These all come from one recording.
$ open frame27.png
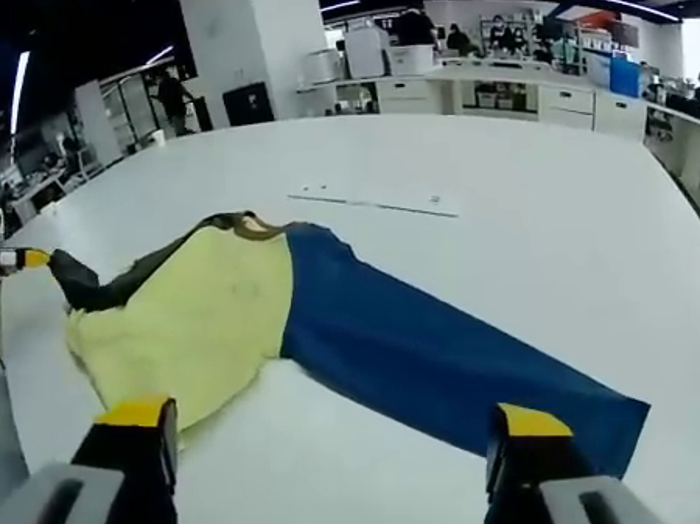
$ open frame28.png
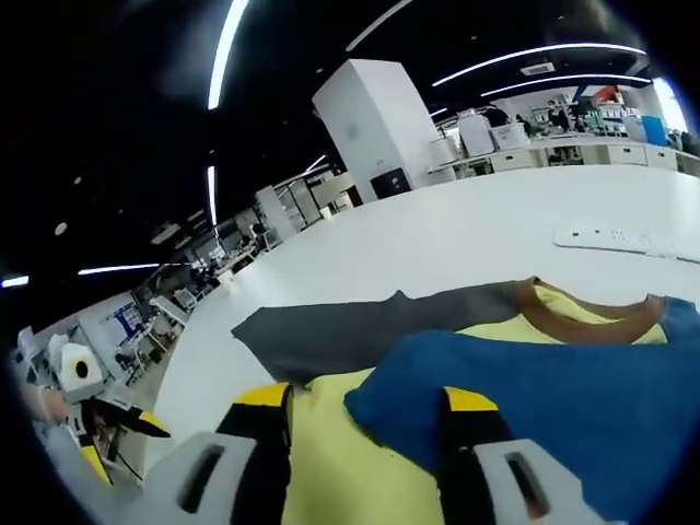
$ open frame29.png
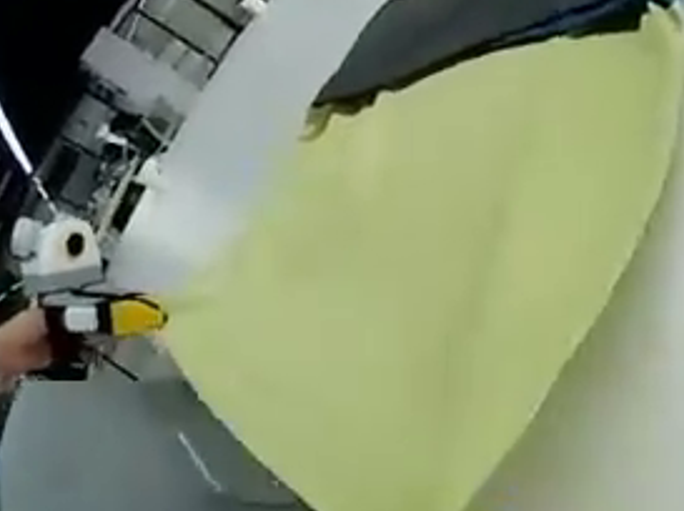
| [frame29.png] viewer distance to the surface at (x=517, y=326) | 16.2 centimeters |
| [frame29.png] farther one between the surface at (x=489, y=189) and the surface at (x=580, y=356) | the surface at (x=489, y=189) |
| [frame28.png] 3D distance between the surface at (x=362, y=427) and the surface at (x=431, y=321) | 10.3 centimeters |
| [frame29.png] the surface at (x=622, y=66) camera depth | 18.1 centimeters |
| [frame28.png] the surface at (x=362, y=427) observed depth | 11.9 centimeters |
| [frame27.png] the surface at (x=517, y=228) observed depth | 36.4 centimeters |
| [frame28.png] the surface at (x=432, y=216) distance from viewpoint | 48.8 centimeters |
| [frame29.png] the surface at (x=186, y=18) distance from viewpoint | 561.3 centimeters |
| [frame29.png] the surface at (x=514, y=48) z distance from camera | 25.3 centimeters |
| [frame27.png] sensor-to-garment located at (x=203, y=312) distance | 31.8 centimeters |
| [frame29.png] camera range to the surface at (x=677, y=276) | 13.4 centimeters |
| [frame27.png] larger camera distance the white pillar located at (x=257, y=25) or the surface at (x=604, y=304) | the white pillar located at (x=257, y=25) |
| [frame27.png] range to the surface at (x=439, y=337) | 25.7 centimeters |
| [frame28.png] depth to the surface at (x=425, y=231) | 41.5 centimeters |
